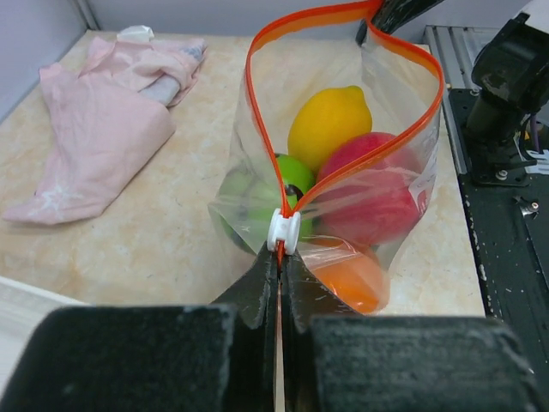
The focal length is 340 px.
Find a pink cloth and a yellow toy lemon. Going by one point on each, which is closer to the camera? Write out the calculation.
Pink cloth: at (109, 128), depth: about 43.4 cm
Yellow toy lemon: at (336, 115), depth: about 25.5 cm
Depths: 25.5 < 43.4
Closer: yellow toy lemon
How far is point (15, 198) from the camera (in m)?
0.446
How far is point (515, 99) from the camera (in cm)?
37.7
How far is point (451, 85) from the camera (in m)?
0.558
